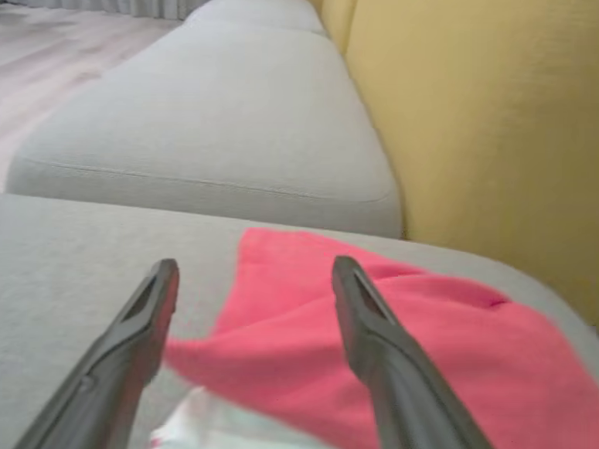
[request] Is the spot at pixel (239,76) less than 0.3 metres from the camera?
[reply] No
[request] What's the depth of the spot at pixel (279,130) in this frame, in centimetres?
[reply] About 56.9 centimetres.
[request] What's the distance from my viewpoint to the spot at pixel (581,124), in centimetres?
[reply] About 39.3 centimetres from the camera.
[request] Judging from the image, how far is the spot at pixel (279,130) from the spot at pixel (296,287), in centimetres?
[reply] I'd say 40.7 centimetres.
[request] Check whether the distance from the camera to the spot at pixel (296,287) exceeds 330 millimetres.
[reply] No
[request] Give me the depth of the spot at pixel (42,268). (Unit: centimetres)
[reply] Approximately 24.8 centimetres.
